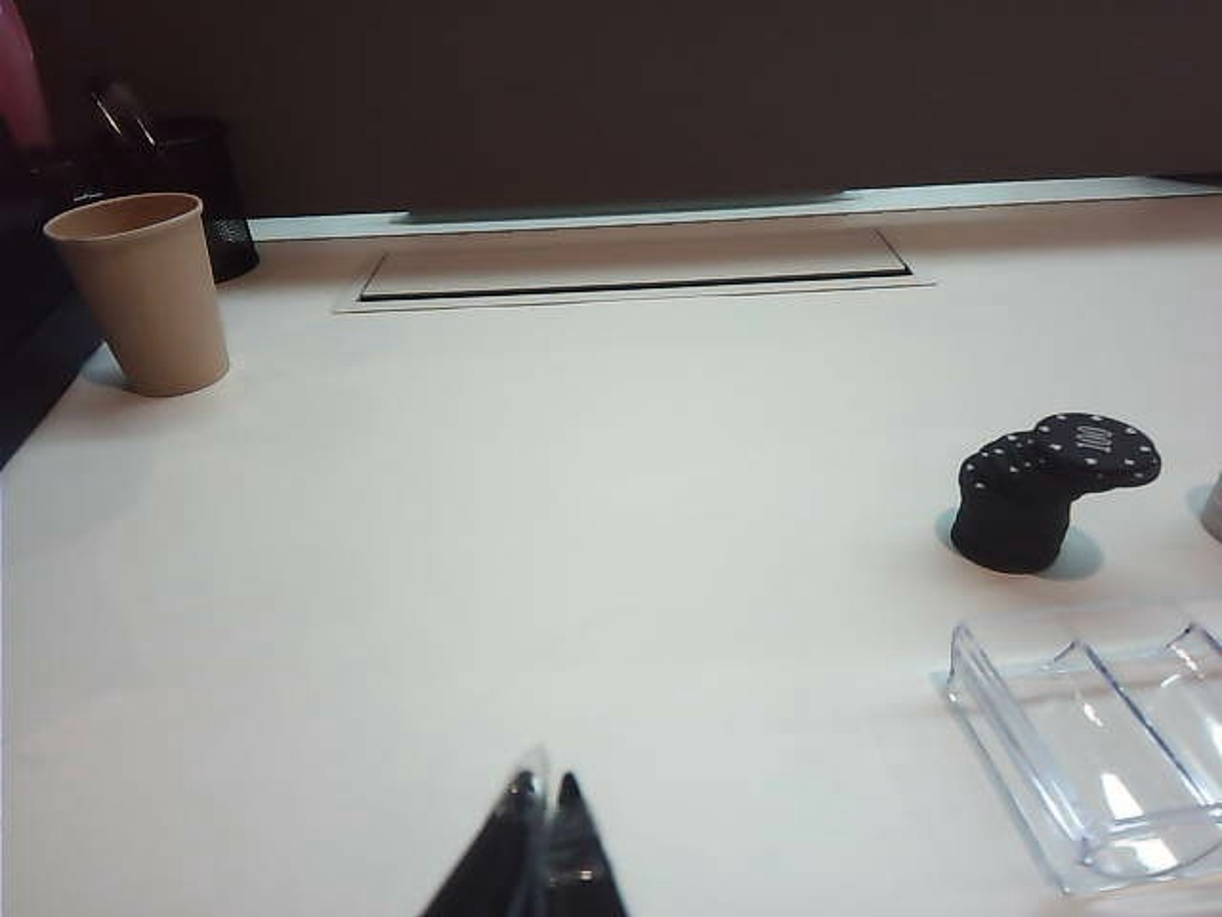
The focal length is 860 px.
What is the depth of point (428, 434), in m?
0.432
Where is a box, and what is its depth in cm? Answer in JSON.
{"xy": [1098, 755], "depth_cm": 25.7}
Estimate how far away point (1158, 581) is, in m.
0.319
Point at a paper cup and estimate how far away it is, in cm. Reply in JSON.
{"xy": [144, 291], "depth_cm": 44.1}
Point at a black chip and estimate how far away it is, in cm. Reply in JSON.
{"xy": [1098, 449], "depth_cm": 29.8}
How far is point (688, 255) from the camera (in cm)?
63.7
